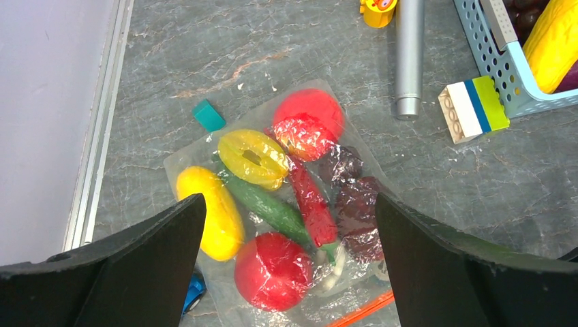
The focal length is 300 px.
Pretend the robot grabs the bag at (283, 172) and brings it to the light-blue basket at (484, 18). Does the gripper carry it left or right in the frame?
right
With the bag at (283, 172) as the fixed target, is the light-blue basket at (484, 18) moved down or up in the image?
down
